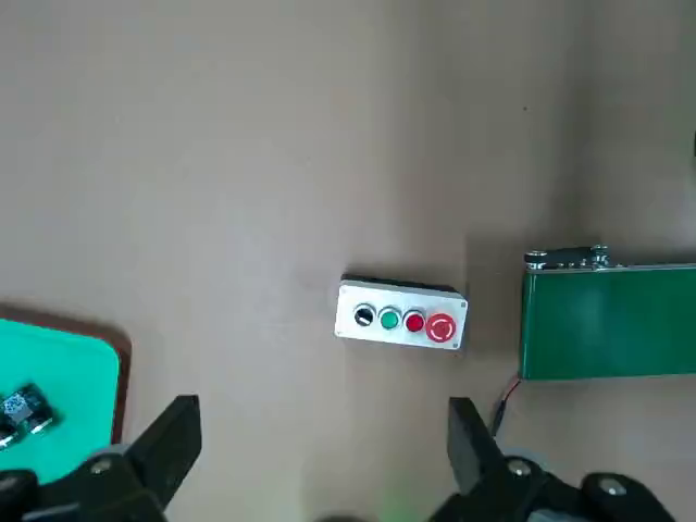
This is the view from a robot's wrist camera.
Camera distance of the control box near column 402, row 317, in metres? 0.554
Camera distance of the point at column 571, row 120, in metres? 0.573
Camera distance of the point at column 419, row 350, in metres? 0.641
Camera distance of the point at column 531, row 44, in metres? 0.553
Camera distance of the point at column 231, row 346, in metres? 0.637
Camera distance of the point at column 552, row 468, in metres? 0.684
